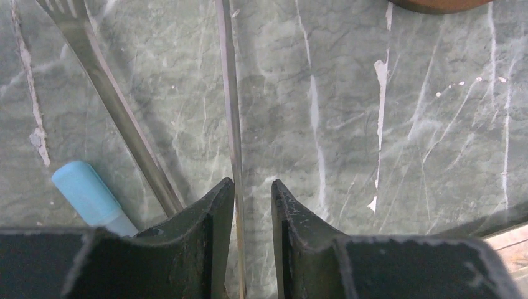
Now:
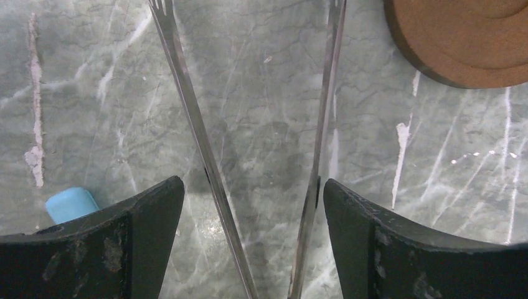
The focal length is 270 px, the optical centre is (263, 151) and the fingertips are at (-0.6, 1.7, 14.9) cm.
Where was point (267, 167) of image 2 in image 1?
[249, 122]
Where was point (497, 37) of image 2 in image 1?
out of view
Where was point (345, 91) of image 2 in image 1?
[316, 35]
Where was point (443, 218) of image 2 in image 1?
[432, 155]
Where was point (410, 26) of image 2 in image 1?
out of view
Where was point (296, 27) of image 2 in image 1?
out of view
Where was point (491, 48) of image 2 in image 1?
out of view
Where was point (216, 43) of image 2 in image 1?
[184, 4]
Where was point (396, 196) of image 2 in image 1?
[382, 137]
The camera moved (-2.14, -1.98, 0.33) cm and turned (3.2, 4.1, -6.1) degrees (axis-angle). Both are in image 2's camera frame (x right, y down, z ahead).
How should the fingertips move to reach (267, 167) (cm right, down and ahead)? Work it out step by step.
In image 1: (249, 122)
Lens distortion: small
With the camera's turn undone = (249, 122) rotated by (-3.2, -4.1, 6.1) degrees = (232, 135)
Parallax in x = 232 - 267 = -35 px
Pixels from centre = 232 - 263 = -31 px
Depth = (focal length · move right - pixels from centre · move ahead) / parallax = (270 · (-2.14) - (-31) · 0.33) / (-35) = (-577.8 - (-10.23)) / (-35) = -567.57 / (-35) = 16.2 cm
Right of the camera = (x - centre x) · depth / focal length = (267 - 263) · 16.2 / 270 = 0.2 cm
Down from the camera = (y - centre y) · depth / focal length = (167 - 151) · 16.2 / 270 = 1.0 cm
From the fingertips = (right, down, depth) - fingertips = (0.2, 1.0, 16.2) - (-0.6, 1.7, 14.9) = (0.8, -0.7, 1.3) cm
Between the fingers? maybe
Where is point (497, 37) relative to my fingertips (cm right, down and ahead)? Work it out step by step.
In image 1: out of view, so can't triangulate
Depth ≈ 13.7 cm
Right of the camera ≈ 12.0 cm
Down from the camera ≈ -5.9 cm
From the fingertips = (right, down, depth) - fingertips = (12.0, -5.9, 13.7) - (-0.6, 1.7, 14.9) = (12.6, -7.6, -1.2) cm
Between the fingers? no
